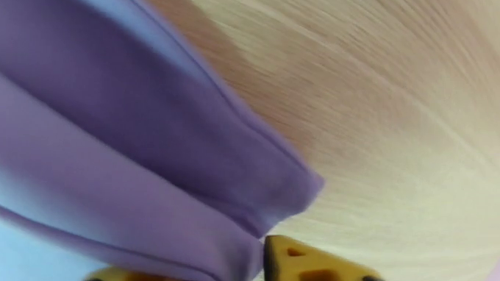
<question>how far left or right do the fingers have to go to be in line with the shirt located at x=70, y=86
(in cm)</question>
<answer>5.4 to the left</answer>
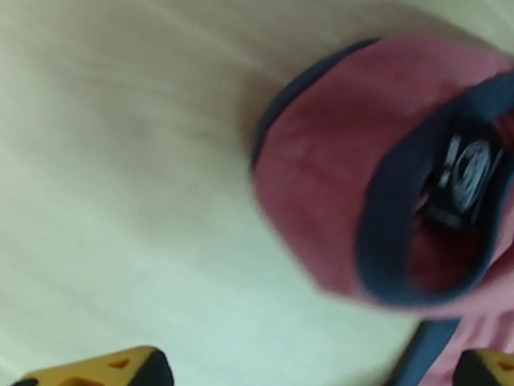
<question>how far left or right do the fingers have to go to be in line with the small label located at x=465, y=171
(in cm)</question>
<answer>5.7 to the right</answer>
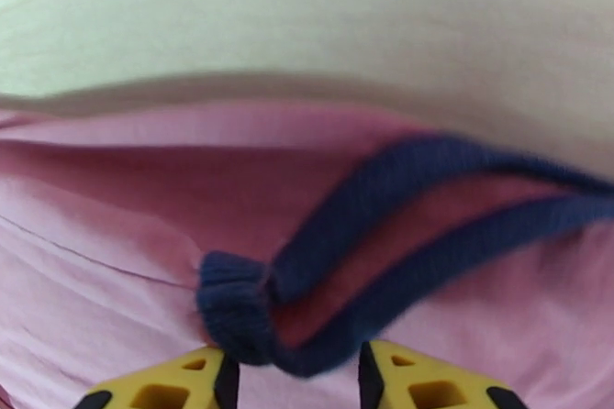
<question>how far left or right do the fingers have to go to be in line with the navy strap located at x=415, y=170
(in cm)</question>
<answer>3.5 to the right</answer>
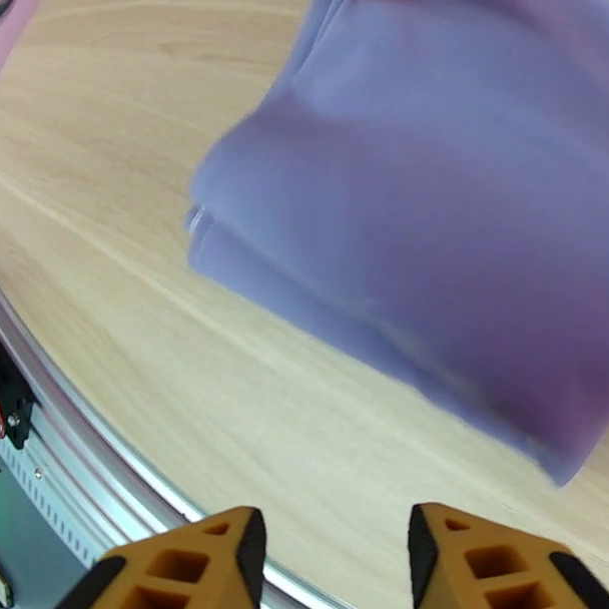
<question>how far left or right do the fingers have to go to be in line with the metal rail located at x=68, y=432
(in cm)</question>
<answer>19.8 to the left</answer>
